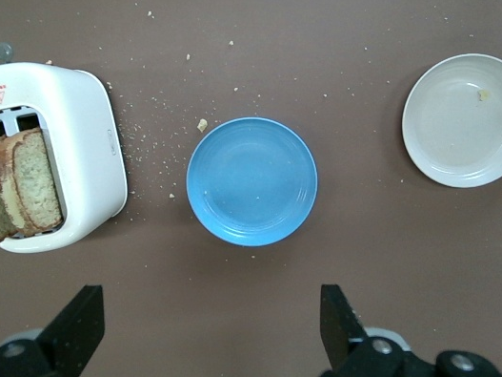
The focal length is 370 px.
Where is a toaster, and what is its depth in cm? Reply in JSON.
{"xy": [10, 98], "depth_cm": 41.2}
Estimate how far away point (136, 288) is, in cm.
61.0
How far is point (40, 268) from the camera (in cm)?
60.8
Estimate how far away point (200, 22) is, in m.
0.556
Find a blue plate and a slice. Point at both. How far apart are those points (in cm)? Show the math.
Blue plate: pixel (251, 173), depth ≈ 57.8 cm
Slice: pixel (20, 162), depth ≈ 36.9 cm
Gap in the image plane ≈ 24.1 cm
Depth gap = 57.8 − 36.9 = 20.9 cm
Distance = √(gap in the image plane² + depth gap²) = √(24.1² + 20.9²) = 31.9 cm
